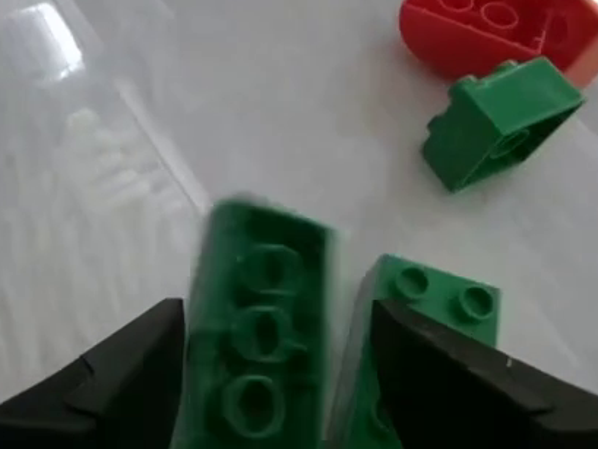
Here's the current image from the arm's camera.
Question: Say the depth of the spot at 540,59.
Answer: Looks like 153mm.

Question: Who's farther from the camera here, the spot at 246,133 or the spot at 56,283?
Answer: The spot at 246,133 is further.

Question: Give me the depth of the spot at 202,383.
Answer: 105mm or so.

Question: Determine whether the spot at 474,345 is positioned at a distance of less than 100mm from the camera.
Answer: yes

